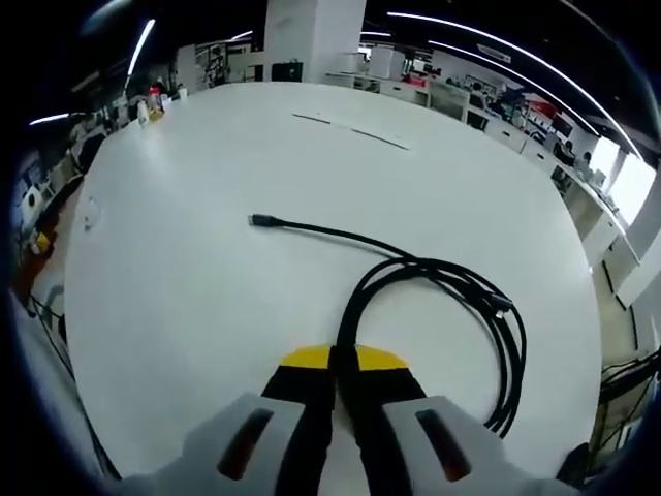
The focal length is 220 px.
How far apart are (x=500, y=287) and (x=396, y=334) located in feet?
0.413

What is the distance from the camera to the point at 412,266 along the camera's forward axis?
171mm

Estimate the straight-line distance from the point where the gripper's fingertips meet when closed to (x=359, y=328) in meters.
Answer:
0.014

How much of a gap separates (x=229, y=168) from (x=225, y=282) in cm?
19.0

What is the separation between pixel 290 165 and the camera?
0.890 feet

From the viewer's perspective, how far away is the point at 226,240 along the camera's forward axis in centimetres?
17.9

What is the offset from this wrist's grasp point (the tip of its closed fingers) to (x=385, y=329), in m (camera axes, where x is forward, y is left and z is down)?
(0.015, -0.018, -0.002)

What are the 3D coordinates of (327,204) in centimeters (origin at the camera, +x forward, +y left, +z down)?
(22.3, 1.5, -5.0)

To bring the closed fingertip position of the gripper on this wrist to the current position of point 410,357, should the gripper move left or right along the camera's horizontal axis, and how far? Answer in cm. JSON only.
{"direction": "right", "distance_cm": 3.4}

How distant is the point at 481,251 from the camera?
0.203 m

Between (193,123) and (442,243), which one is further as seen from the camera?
(193,123)

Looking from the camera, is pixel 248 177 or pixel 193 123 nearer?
pixel 248 177

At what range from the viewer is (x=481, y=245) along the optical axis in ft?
0.687

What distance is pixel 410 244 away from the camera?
19.7 cm

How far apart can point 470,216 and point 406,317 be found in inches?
6.93

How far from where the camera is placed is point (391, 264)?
0.173 meters

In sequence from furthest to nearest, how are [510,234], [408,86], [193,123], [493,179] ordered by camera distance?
[408,86], [193,123], [493,179], [510,234]

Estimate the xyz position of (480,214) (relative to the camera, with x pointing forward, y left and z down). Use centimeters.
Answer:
(25.0, -18.7, -5.1)

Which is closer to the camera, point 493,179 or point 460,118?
point 493,179

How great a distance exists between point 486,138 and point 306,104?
2.189 feet

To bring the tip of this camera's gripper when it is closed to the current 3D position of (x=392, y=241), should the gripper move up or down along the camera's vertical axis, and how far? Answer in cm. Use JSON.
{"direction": "up", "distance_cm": 6.6}

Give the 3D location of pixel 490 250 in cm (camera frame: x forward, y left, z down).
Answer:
(20.6, -16.6, -0.2)

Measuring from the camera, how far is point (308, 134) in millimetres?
356

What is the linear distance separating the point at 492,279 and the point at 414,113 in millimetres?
694

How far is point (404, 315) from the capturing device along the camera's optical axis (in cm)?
15.0

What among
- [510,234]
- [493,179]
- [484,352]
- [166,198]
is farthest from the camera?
[493,179]
